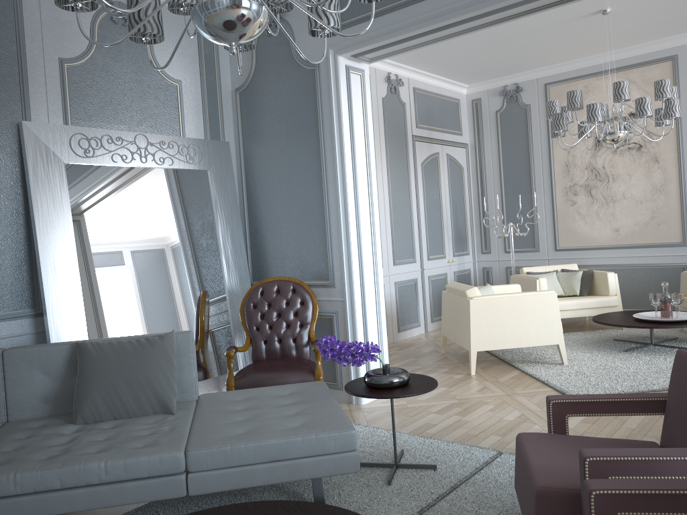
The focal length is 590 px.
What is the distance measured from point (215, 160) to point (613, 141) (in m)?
3.13

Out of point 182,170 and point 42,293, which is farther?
point 182,170

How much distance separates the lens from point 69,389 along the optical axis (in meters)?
2.60

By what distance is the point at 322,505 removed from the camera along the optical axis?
1.83 metres

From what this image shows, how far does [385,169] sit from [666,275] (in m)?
2.96

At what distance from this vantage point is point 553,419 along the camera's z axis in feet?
6.55

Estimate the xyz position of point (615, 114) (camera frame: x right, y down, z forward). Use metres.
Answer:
(2.78, -1.36, 6.08)

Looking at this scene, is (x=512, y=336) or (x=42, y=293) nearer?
(x=42, y=293)

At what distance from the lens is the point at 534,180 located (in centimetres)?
665

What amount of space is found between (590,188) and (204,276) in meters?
4.32

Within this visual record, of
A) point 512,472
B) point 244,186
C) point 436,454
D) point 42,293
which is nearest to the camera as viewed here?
point 512,472

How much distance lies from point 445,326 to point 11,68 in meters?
3.58

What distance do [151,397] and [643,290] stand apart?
5215mm

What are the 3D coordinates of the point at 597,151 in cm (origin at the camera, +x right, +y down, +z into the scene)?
(265, -100, 621)

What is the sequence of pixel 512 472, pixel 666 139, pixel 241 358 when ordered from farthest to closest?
pixel 666 139, pixel 241 358, pixel 512 472

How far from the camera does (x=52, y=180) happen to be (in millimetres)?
3231

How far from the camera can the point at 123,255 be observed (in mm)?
3492

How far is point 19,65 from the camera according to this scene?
3.20m

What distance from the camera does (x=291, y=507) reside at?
1832 mm

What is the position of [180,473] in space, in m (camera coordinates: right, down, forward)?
(-0.56, 0.77, 2.03)

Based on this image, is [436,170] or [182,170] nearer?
[182,170]

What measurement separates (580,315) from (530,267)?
30.3 inches

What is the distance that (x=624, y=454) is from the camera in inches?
58.6
